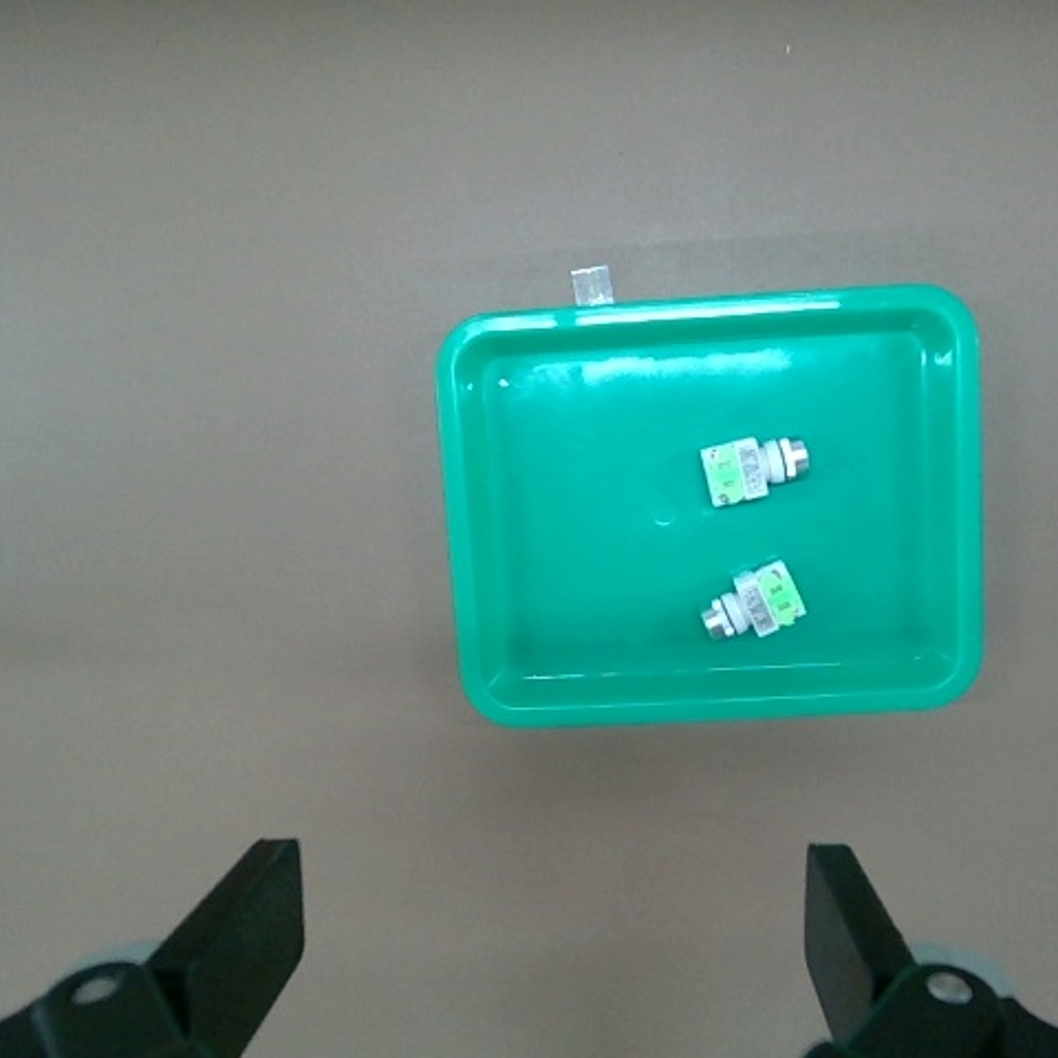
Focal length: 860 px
I need the width of the green tray. No need to be exact. Answer: That'd be about 33 centimetres.
camera to the green tray distance pls
No need to be exact. Answer: Around 57 centimetres.
